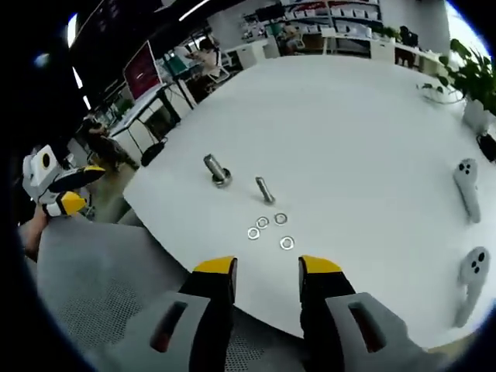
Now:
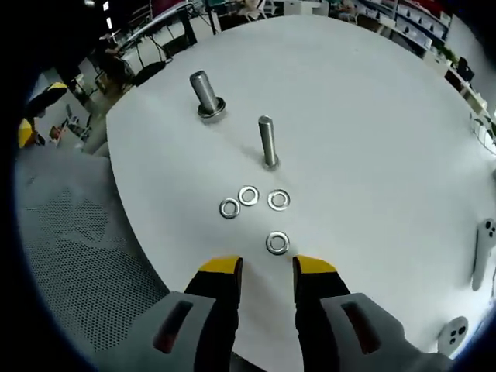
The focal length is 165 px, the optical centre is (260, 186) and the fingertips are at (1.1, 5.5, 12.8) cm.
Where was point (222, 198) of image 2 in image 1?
[247, 228]
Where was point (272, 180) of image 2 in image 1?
[273, 210]
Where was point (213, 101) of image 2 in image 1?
[222, 172]
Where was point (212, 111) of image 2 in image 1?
[223, 179]
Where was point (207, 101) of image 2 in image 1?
[218, 174]
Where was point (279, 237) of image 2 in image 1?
[287, 240]
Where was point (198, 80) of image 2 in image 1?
[210, 162]
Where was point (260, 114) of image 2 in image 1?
[253, 172]
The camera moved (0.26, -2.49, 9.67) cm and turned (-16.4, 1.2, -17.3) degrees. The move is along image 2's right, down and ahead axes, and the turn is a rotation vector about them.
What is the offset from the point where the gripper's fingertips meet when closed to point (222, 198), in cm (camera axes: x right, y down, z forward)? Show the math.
Match in image 1: (247, 228)
Lens distortion: too large to triangulate
Depth by eye: about 15.0 cm
Right of the camera = (x - centre x) * depth / focal length = (222 - 260) * 15.0 / 165 = -3.5 cm
Down from the camera = (y - centre y) * depth / focal length = (198 - 186) * 15.0 / 165 = 1.1 cm
From the fingertips = (right, down, depth) - fingertips = (-3.5, 1.1, 15.0) - (1.1, 5.5, 12.8) = (-4.6, -4.4, 2.2) cm
If I closed now, would that point be between the fingertips? no
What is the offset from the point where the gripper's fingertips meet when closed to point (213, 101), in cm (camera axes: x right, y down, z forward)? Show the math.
Match in image 1: (222, 172)
Lens distortion: too large to triangulate
Depth by eye: about 16.8 cm
Right of the camera: about -5.5 cm
Down from the camera: about -9.9 cm
From the fingertips = (right, down, depth) - fingertips = (-5.5, -9.9, 16.8) - (1.1, 5.5, 12.8) = (-6.6, -15.4, 4.0) cm
If I closed now, would that point be between the fingertips? no
